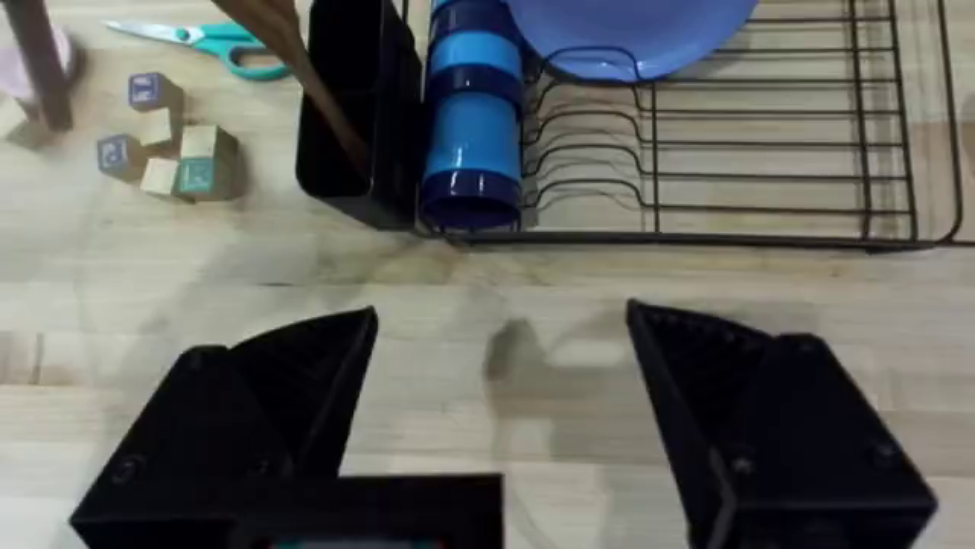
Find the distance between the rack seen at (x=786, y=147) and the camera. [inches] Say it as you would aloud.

Eighteen inches.

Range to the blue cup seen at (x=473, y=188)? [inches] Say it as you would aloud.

Fifteen inches.

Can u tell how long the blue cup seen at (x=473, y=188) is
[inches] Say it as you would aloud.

Four inches.

